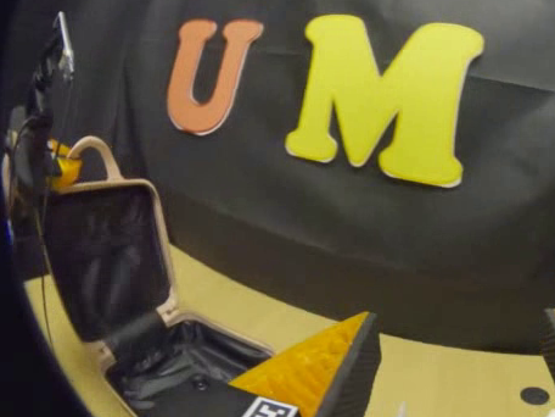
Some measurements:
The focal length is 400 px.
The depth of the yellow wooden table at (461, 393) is 23.1 inches.
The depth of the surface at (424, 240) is 27.8 inches.
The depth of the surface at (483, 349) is 28.0 inches.
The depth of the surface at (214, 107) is 38.7 inches.
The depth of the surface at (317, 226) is 33.1 inches.
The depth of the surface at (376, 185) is 29.6 inches.
